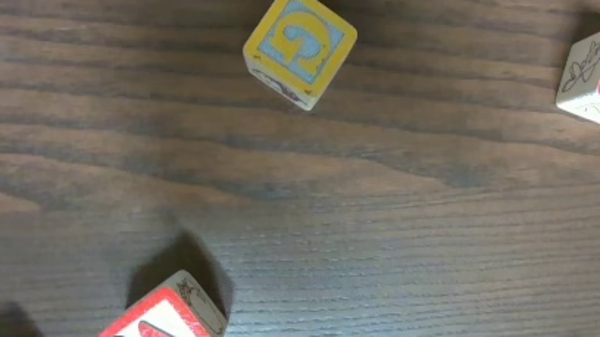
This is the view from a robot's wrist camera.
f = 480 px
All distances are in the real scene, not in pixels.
spatial distance the point at (174,62) to the point at (322,289):
4.3 in
spatial distance the point at (161,87) to the point at (38,252):
3.1 in
spatial distance the point at (358,230) to the point at (102,283):
4.1 in
depth reading for the point at (102,283):
7.7 in
the point at (174,62) z-depth:
7.8 in
sensor-to-point at (322,289) distance:
7.8 in
the point at (161,108) z distance from camera:
7.8 in
the point at (358,230) distance from viewpoint:
7.9 in
